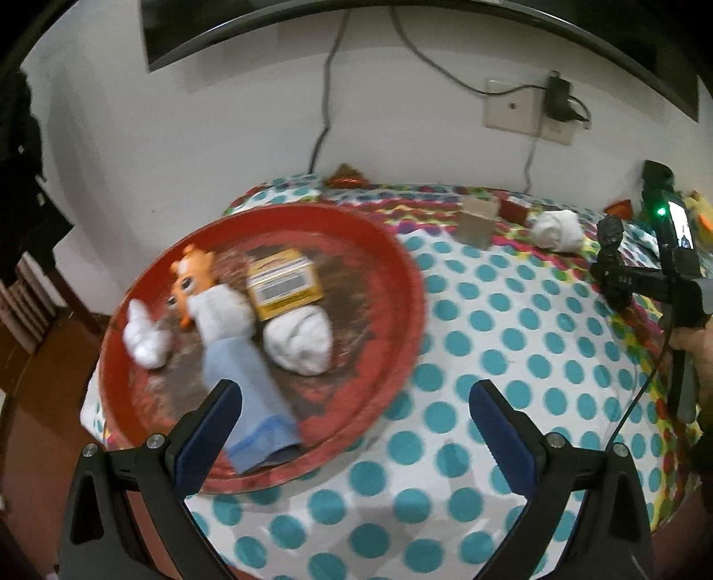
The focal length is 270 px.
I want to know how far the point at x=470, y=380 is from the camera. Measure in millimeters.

193 millimeters

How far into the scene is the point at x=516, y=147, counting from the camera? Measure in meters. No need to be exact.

0.35 meters

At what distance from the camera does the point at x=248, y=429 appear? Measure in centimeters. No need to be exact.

15 centimeters

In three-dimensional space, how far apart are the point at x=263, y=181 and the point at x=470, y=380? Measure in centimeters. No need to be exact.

48 centimeters

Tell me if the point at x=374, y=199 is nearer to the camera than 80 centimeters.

Yes

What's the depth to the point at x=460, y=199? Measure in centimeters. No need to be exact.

39 centimeters

